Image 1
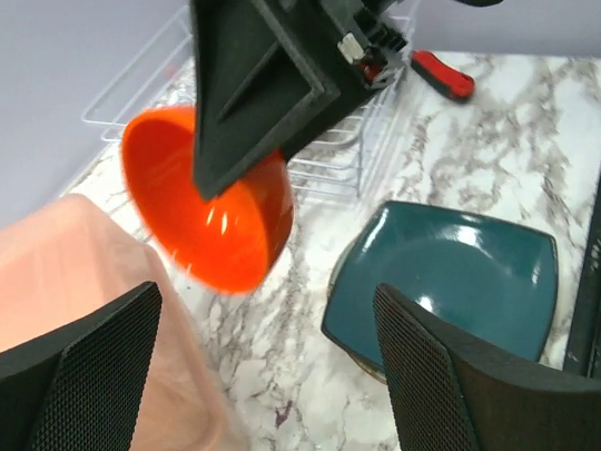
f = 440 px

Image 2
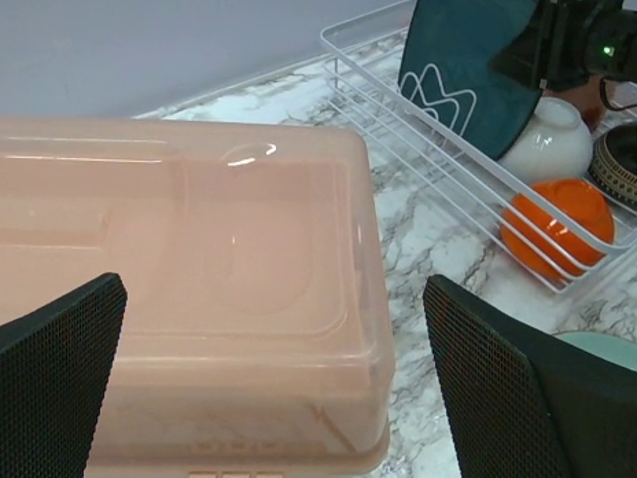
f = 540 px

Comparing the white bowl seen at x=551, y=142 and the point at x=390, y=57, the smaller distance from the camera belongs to the white bowl seen at x=551, y=142.
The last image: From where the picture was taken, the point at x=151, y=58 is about 64.7 centimeters away.
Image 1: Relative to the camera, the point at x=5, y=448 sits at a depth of 6.5 centimeters.
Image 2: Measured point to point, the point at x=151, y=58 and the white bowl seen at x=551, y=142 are 47.7 centimeters apart.
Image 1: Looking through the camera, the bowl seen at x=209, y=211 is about 25.9 centimeters away.
